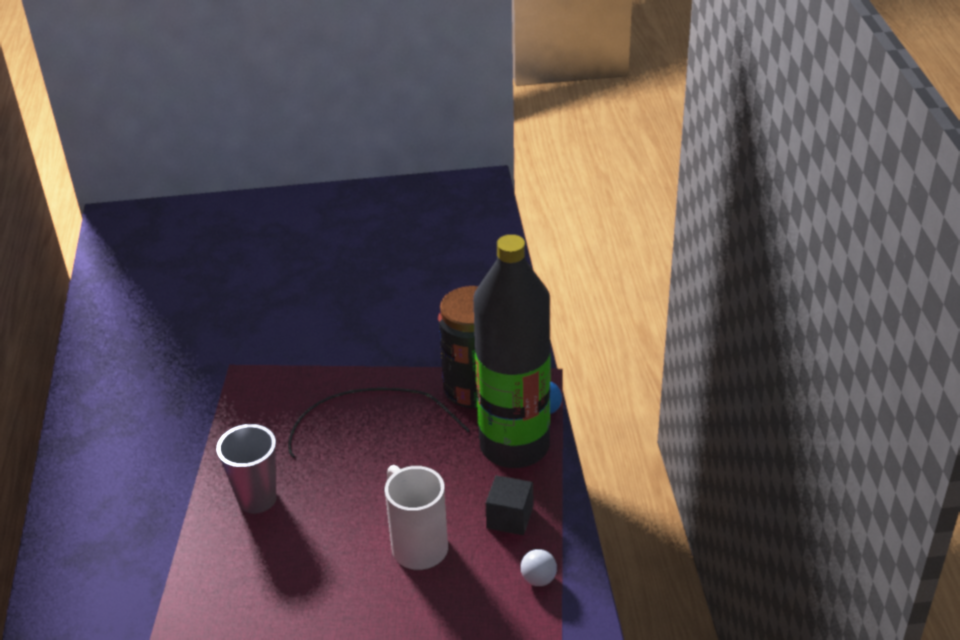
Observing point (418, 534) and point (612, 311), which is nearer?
point (418, 534)

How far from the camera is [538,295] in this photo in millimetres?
1473

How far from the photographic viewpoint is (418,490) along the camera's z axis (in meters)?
1.507

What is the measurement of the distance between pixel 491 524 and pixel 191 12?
87.6 cm

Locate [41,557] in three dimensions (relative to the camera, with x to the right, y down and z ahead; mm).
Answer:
(-508, 275, 1531)

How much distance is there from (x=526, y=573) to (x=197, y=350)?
604 millimetres

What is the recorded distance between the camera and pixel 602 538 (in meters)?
2.429

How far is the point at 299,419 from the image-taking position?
66.41 inches

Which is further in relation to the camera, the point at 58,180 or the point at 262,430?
the point at 58,180

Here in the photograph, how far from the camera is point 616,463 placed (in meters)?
2.571

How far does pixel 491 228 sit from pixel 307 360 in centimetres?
38.2

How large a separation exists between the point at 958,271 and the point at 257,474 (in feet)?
2.614

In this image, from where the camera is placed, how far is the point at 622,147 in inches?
134.74

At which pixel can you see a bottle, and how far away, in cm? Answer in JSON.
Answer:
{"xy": [513, 359], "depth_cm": 150.0}

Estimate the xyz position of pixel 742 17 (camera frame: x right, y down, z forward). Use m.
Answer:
(0.347, -0.400, 1.748)

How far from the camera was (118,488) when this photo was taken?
1.611 m

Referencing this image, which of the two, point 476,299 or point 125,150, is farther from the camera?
point 125,150

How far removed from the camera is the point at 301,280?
75.26 inches

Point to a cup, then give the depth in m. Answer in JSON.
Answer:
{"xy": [251, 477], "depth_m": 1.523}
